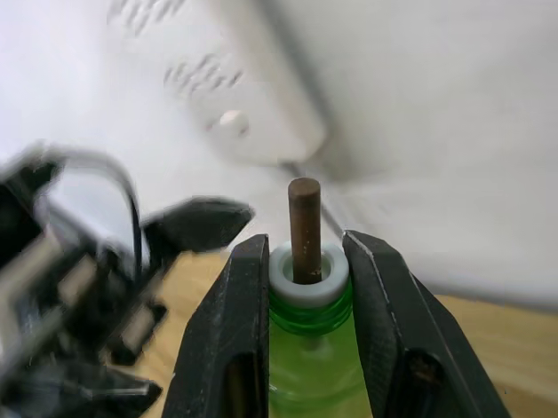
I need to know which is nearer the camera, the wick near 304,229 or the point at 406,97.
the wick near 304,229
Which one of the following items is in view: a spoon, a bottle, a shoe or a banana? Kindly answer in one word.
Bottle
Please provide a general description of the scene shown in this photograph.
Two black gripper fingers are positioned on either side of a green bottle-like object with a brown stick protruding from its top. Behind it are a light wooden surface and a pale backdrop with a blurred white object resembling a power strip. Out-of-focus black equipment with a dark cable appears on the left.
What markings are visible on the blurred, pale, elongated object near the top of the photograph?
It bears groups of small grey marks that resemble holes or slots.
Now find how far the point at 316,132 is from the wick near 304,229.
11.8 centimeters
